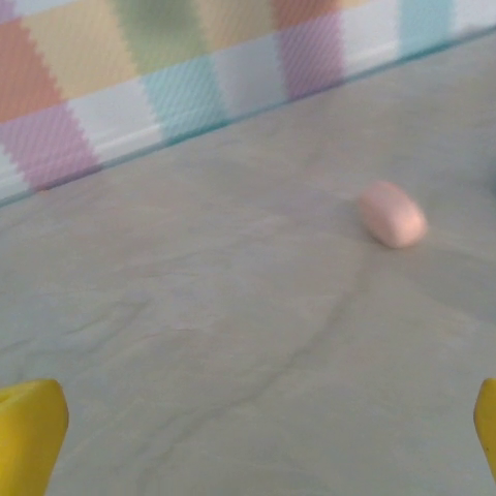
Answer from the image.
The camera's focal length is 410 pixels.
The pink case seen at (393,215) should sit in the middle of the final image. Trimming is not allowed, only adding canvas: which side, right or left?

right

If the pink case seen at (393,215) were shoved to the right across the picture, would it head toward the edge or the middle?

the edge

